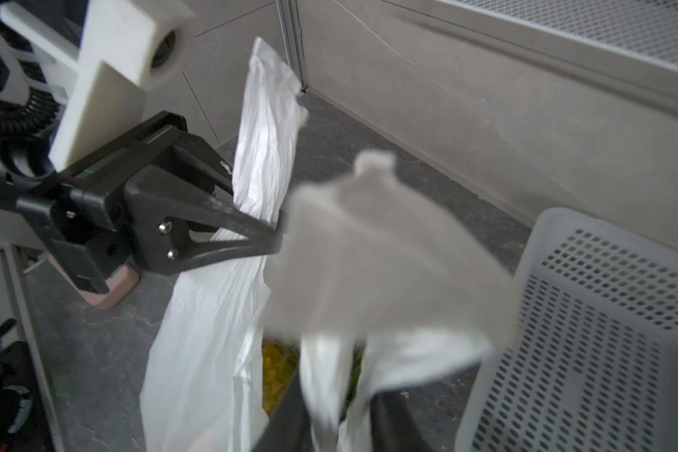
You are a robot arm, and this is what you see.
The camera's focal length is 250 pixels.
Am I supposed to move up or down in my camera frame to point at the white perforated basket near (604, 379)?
Down
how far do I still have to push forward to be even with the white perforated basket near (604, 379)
Approx. 0.157 m
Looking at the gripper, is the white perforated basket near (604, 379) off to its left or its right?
Right
